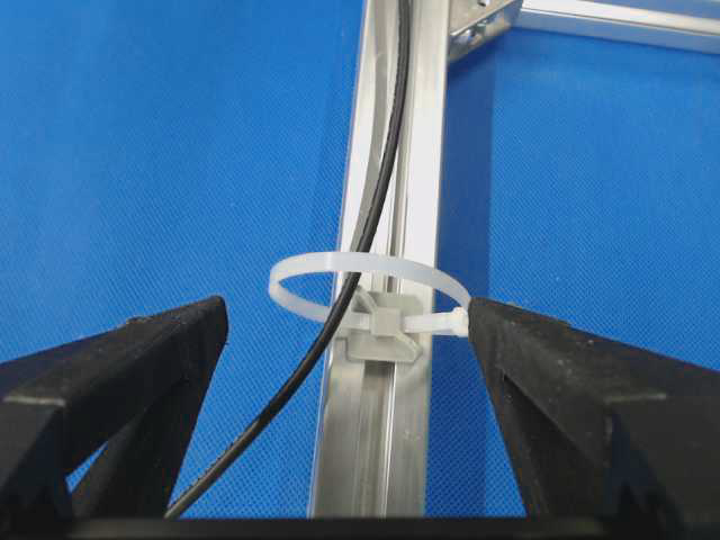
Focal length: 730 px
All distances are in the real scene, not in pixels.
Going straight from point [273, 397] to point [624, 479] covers 0.152 m.
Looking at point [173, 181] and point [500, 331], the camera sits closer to point [500, 331].
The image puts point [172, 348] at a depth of 0.122 m.
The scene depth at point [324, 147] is 0.265 m.
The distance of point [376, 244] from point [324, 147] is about 0.056 m.
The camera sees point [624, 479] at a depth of 0.079 m.
